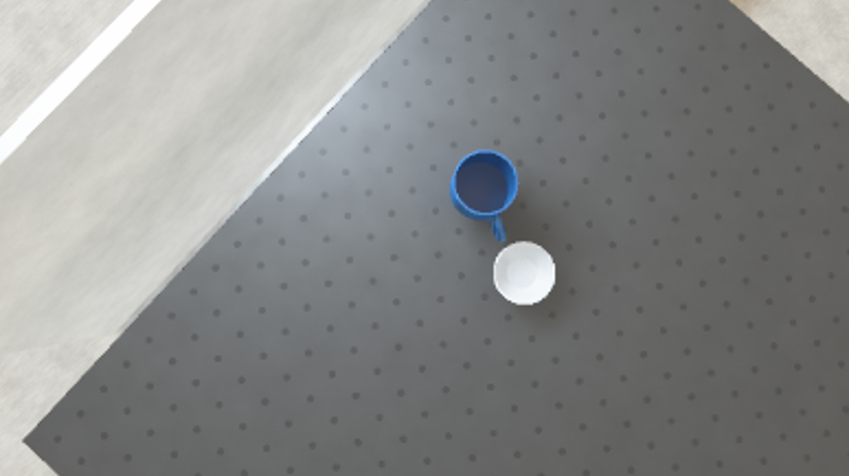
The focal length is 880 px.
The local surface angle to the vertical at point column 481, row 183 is 90°.
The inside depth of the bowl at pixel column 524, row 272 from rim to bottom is 3 cm.
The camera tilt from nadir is 2°.
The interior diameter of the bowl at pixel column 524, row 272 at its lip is 8 cm.
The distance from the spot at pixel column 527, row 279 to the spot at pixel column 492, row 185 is 14 cm.
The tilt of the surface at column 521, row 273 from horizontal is 1°.
